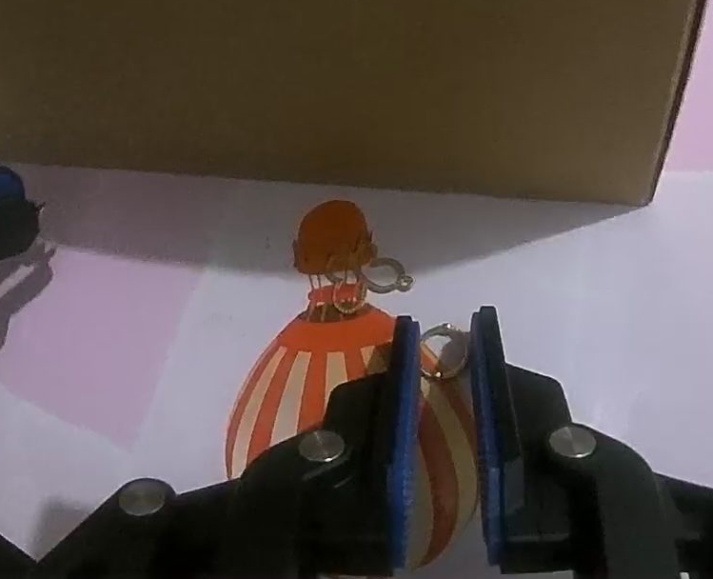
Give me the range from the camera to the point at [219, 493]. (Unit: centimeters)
7.9cm
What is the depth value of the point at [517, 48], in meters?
0.094m
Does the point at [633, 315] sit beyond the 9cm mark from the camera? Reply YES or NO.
YES
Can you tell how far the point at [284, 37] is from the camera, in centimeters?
10.6cm
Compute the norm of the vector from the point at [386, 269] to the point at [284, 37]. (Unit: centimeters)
6.2cm
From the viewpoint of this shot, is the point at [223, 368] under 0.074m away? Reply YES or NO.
NO
